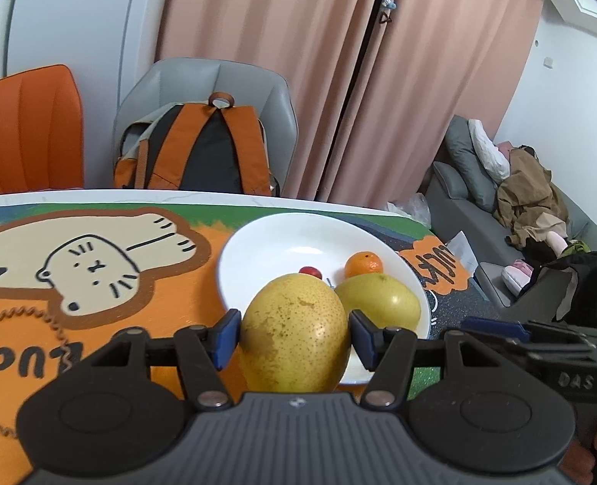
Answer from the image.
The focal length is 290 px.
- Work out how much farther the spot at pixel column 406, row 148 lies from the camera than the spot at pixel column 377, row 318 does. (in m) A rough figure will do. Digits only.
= 1.51
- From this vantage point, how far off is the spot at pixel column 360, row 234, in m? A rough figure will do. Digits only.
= 0.34
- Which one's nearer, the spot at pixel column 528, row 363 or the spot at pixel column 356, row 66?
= spot at pixel column 528, row 363
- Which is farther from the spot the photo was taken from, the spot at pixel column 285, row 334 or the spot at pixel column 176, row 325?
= spot at pixel column 176, row 325
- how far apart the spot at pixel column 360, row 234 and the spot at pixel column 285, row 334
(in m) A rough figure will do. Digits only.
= 0.24
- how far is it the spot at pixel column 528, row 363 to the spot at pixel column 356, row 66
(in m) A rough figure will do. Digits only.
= 1.59
